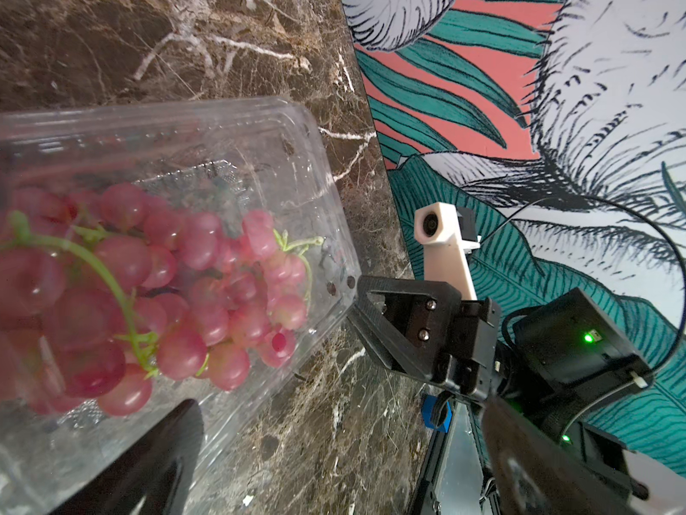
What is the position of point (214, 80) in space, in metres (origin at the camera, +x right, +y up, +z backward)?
(-0.090, 0.116, -0.197)

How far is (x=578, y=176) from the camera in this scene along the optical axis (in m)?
0.350

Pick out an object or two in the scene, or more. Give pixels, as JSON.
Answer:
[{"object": "clear container", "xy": [299, 147]}]

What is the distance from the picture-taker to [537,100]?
339 mm

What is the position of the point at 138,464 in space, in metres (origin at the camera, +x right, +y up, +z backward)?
(-0.049, -0.046, -0.069)

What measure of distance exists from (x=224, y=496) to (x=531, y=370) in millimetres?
224

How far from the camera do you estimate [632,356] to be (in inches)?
7.17

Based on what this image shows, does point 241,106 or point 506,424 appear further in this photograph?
point 241,106

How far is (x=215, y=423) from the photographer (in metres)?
0.182

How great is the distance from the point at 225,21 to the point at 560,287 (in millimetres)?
487

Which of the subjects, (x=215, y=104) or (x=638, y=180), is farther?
(x=638, y=180)

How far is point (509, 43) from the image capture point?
0.330 m

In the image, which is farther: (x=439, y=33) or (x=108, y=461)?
(x=439, y=33)

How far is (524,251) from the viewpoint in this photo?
1.369ft

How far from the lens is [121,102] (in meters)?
0.153

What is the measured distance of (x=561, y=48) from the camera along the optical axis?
311mm

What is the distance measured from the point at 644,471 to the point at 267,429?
266 millimetres

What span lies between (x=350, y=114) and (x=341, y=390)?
27.9 centimetres
